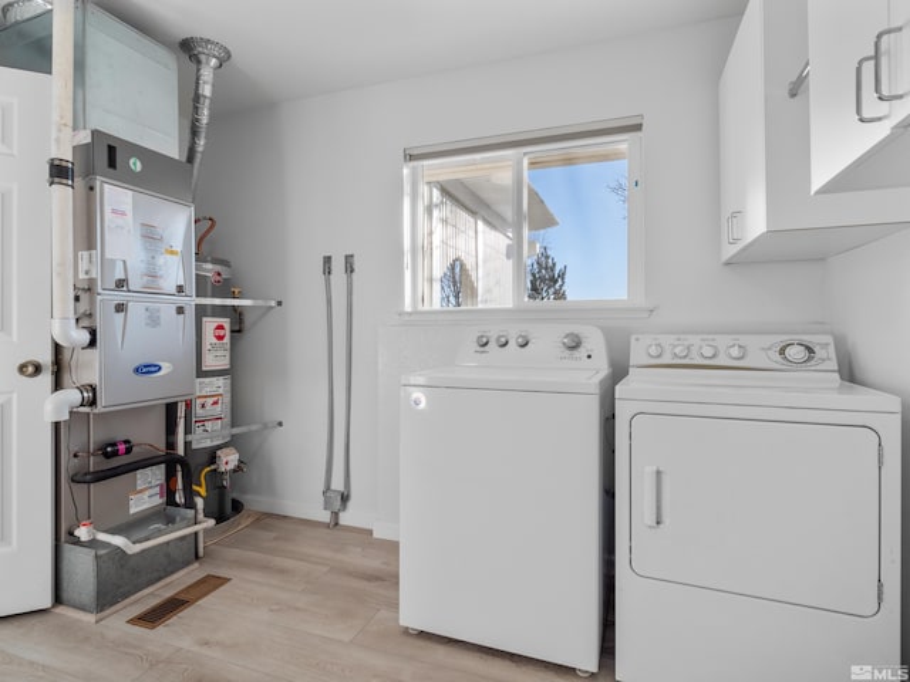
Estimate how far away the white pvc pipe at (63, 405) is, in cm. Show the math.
Endpoints: (44, 405), (81, 405)
Actual span: about 12.9 cm
Span in pixels = 81 - 44 = 37 px
Focal length: about 480 px
Depth = focal length * actual span / span in pixels = 480 * 12.9 / 37 = 167.4 cm
